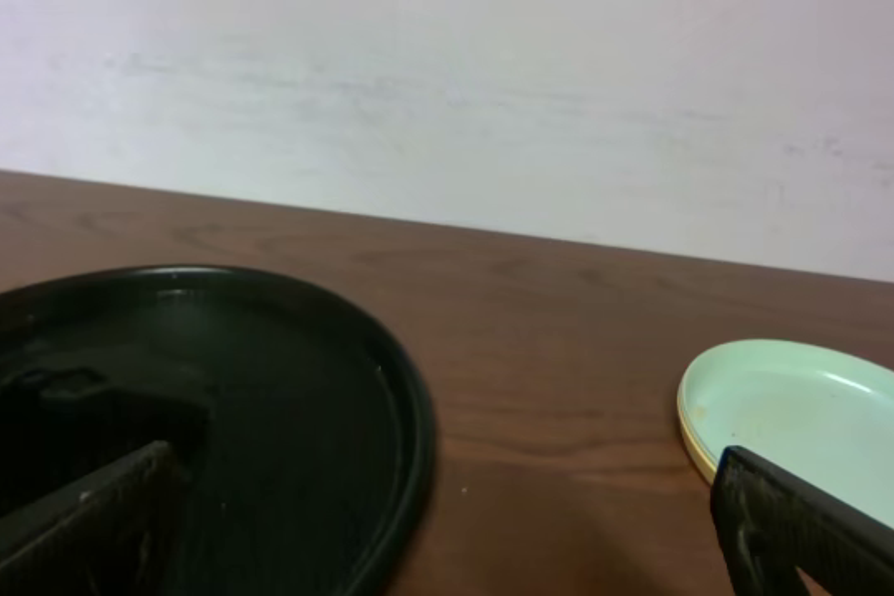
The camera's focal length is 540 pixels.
My fingers vs the plate seen at (800, 403): how far apart, left to right (meters)?
Answer:
Right 0.253m
Along the line the hand is pointing, how far ahead of the fingertips does the plate seen at (800, 403) lie (meters)?
Answer:
0.242m
